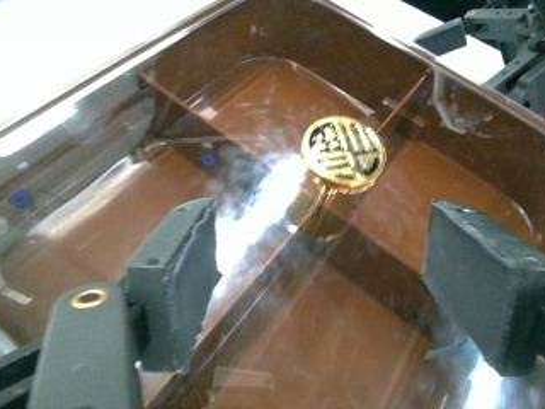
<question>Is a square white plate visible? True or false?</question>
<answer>false</answer>
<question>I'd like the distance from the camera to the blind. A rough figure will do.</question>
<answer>not in this picture</answer>
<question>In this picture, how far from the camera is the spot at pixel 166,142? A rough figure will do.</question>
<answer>0.23 m</answer>
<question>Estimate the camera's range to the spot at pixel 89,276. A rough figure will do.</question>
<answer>0.19 m</answer>
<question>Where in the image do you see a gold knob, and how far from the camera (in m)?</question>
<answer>341,152, 0.14 m</answer>
